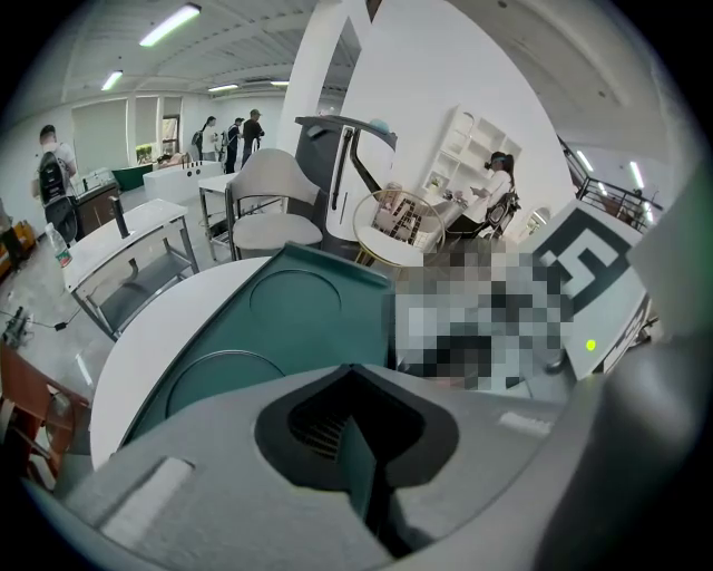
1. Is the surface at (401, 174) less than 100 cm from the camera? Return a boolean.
False
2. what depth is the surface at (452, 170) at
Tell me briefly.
That's 168.8 cm.
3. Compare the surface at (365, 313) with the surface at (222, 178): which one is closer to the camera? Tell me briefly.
The surface at (365, 313), it seems.
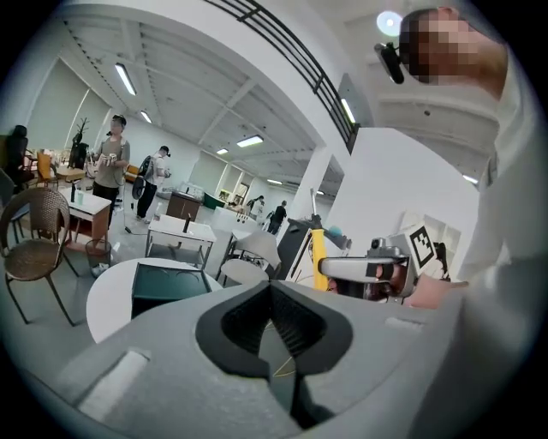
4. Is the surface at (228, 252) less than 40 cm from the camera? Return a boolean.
False
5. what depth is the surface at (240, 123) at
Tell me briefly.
That's 269.8 cm.
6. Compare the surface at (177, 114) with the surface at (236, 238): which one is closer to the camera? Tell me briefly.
The surface at (236, 238), it seems.
